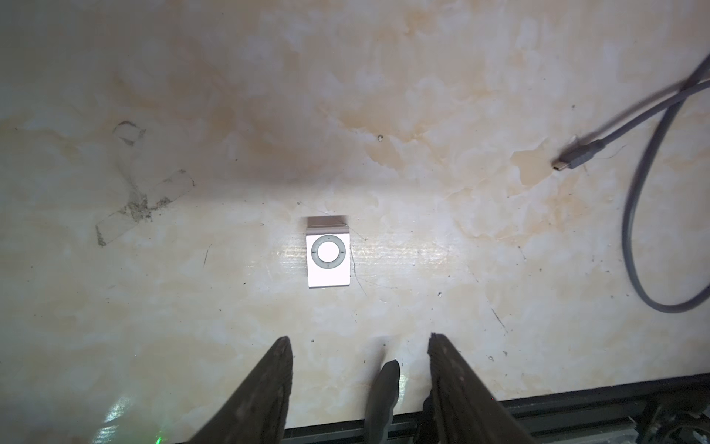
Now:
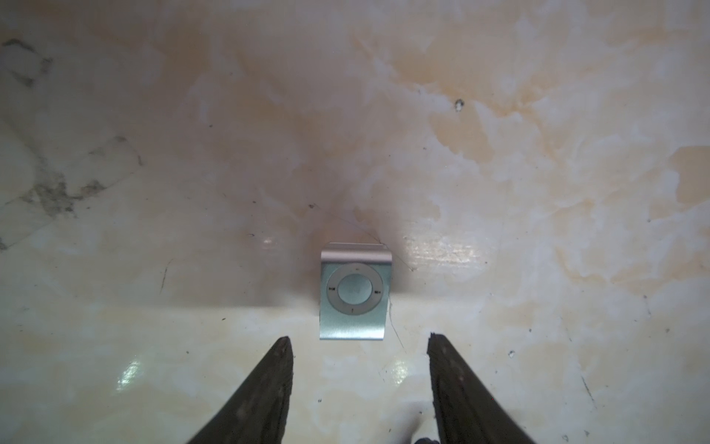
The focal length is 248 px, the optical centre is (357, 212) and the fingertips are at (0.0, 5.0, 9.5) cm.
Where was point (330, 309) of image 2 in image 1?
[314, 266]
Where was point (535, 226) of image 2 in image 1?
[438, 206]
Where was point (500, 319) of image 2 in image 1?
[427, 269]
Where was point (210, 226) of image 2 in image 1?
[235, 221]
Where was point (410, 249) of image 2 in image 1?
[362, 226]
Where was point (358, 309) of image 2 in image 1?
[331, 265]
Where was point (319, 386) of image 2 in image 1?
[311, 329]
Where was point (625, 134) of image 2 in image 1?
[480, 147]
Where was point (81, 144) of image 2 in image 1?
[159, 176]
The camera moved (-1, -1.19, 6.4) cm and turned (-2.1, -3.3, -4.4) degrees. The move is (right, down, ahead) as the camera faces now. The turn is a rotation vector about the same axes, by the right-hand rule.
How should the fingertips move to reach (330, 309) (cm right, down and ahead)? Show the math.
Same point in image 1: (314, 266)
Lens distortion: small
Corrected for the turn = (314, 266) rotated by (2.1, 3.3, 4.4) degrees = (325, 253)
Parallax in y = 253 - 309 = -56 px
Pixels from centre = 253 - 212 = 41 px
Depth = (focal length * move down - pixels from centre * move ahead) / parallax = (248 * (-1.19) - 41 * 6.4) / (-56) = (-295.12 - 262.4) / (-56) = -557.52 / (-56) = 10.0 cm
Right of the camera ~ -1.1 cm
Down from the camera ~ 3.6 cm
From the fingertips = (right, down, depth) - fingertips = (-1.1, 3.6, 10.0) - (0.0, 5.0, 9.5) = (-1.1, -1.4, 0.5) cm
Between the fingers? maybe
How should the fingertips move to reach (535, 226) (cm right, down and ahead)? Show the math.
Same point in image 1: (438, 206)
Lens distortion: small
Corrected for the turn = (438, 206) rotated by (2.1, 3.3, 4.4) degrees = (455, 204)
Parallax in x = 455 - 535 = -80 px
Pixels from centre = 455 - 357 = 98 px
Depth = (focal length * move right - pixels from centre * move ahead) / parallax = (248 * (-1) - 98 * 6.4) / (-80) = (-248 - 627.2) / (-80) = -875.2 / (-80) = 10.9 cm
Right of the camera = (x - centre x) * depth / focal length = (535 - 357) * 10.9 / 248 = 7.8 cm
Down from the camera = (y - centre y) * depth / focal length = (226 - 212) * 10.9 / 248 = 0.6 cm
From the fingertips = (right, down, depth) - fingertips = (7.8, 0.6, 10.9) - (0.0, 5.0, 9.5) = (7.8, -4.4, 1.4) cm
Between the fingers? no
